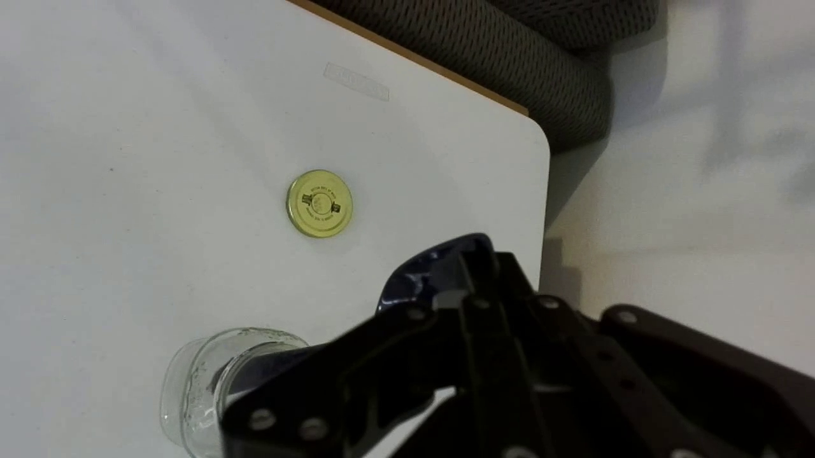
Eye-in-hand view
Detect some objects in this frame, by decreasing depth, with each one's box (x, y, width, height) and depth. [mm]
- gray woven chair: [313, 0, 345, 153]; 749 mm
- gold jar lid: [287, 170, 66, 68]; 453 mm

